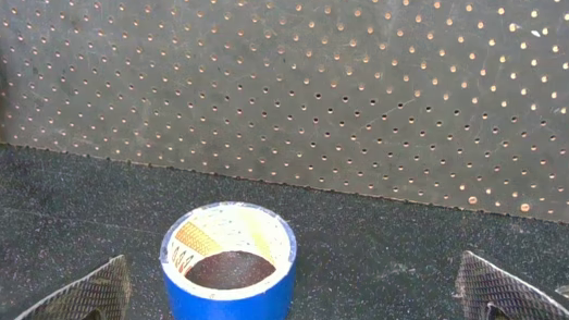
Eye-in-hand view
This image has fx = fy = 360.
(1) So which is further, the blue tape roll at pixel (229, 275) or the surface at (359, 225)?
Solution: The surface at (359, 225).
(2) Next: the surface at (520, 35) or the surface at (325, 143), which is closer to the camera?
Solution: The surface at (520, 35).
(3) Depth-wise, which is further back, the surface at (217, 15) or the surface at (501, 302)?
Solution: The surface at (217, 15).
